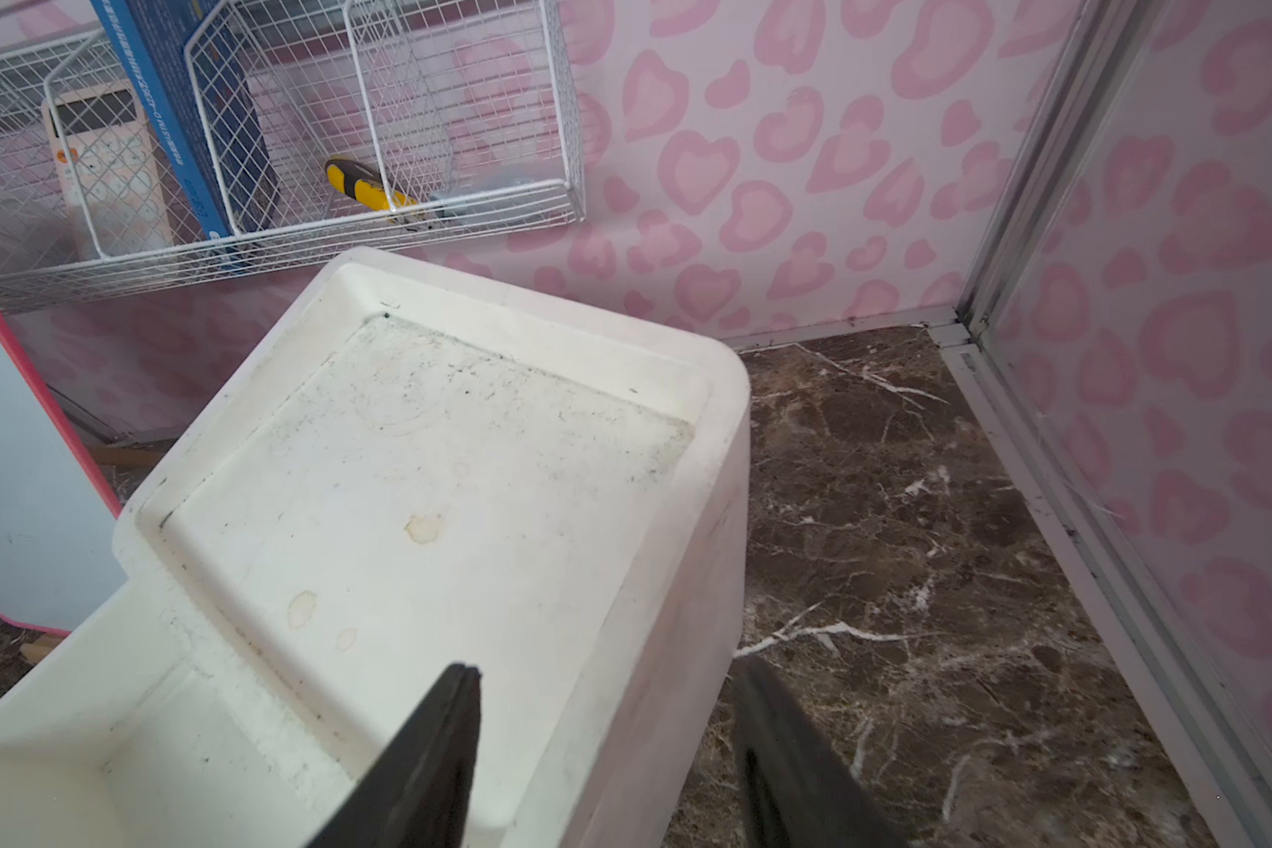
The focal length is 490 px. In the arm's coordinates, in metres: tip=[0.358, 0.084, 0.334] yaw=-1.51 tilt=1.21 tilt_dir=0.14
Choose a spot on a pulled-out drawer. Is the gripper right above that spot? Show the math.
Pulled-out drawer: at (53, 761)
Where the gripper would land: (653, 764)
Error right in the image ≈ -0.327 m
Error up in the image ≈ 0.018 m
Image right, in the arm's axes = (cos(yaw), sin(yaw)) = (cos(-1.51), sin(-1.51)) = (0.061, -0.998)
Image up, in the arm's axes = (-sin(yaw), cos(yaw)) = (0.998, 0.061)
Move = error right * image right + error up * image up = -0.327 * (0.061, -0.998) + 0.018 * (0.998, 0.061) = (-0.002, 0.327) m
Target = tip + move = (0.358, 0.084) + (-0.002, 0.327) = (0.356, 0.411) m
Distance to move = sqrt((-0.002)^2 + 0.327^2) = 0.327 m
Lined up (within 0.02 m)? 0.327 >= 0.02, so no
